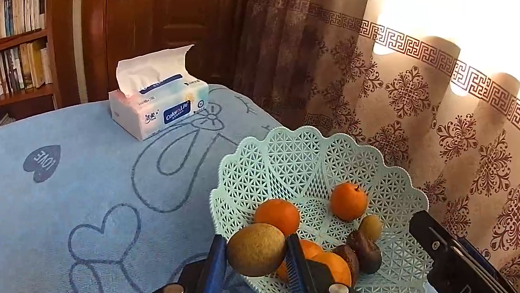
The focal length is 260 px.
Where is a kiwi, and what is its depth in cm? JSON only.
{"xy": [254, 251], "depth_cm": 11.2}
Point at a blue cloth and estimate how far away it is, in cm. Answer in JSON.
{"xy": [106, 214], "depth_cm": 21.9}
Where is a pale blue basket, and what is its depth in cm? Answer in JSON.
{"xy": [298, 167], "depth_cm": 28.9}
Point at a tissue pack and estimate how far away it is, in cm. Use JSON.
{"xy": [148, 110], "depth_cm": 29.9}
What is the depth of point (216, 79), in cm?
125.8
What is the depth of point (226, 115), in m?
0.388
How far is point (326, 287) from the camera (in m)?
0.083
